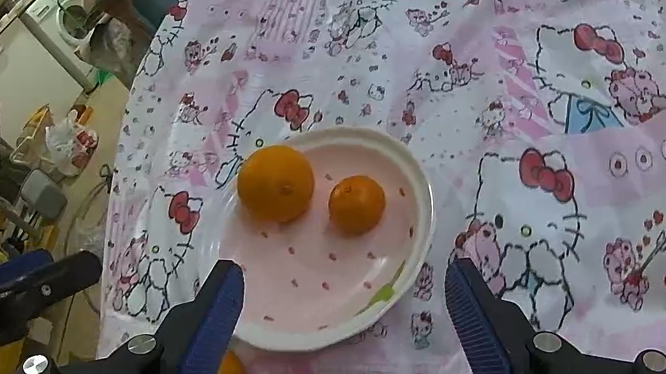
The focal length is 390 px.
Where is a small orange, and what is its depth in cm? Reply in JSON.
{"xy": [358, 198], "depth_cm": 28.7}
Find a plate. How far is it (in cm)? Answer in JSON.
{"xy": [319, 284], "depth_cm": 28.7}
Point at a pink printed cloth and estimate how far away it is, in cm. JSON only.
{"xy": [623, 83], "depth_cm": 26.2}
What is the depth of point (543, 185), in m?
0.25
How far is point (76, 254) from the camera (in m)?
0.17
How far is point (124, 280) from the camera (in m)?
0.34
